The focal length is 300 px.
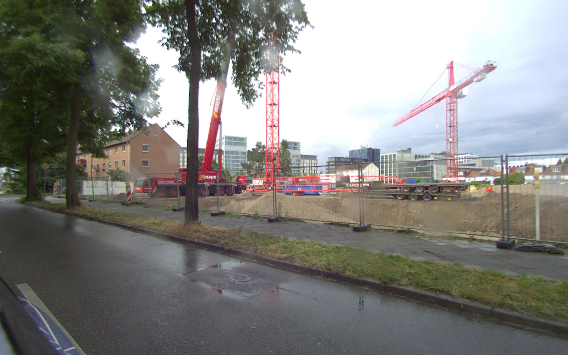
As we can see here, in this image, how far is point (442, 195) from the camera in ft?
99.6

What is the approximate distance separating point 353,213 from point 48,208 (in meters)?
27.2

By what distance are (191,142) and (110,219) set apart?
606cm

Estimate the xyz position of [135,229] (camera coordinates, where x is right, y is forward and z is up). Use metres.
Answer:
(-4.73, 9.67, -1.70)

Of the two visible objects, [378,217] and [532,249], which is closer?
[532,249]

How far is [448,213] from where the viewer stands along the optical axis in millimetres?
27888

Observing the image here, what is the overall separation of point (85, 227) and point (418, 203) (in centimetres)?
2890

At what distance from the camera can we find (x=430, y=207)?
96.2 ft

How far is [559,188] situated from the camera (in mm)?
62695

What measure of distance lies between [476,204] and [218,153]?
108 feet

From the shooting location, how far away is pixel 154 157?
5544cm

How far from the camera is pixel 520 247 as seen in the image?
19.0 meters

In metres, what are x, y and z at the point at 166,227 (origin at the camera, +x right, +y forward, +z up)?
(-3.63, 9.42, -1.58)

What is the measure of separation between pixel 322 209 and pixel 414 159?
74.3 ft

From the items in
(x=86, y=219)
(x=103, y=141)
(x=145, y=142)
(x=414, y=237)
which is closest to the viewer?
(x=86, y=219)

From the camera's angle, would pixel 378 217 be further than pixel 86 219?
Yes

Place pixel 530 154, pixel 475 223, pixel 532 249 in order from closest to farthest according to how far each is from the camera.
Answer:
pixel 530 154, pixel 532 249, pixel 475 223

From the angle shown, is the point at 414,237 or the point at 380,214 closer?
the point at 414,237

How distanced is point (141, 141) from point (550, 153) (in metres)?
57.0

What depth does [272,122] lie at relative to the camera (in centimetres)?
6092

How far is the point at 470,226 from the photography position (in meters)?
25.8

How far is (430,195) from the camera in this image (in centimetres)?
3124

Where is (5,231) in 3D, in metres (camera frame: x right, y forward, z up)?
(-8.90, 9.57, -1.72)
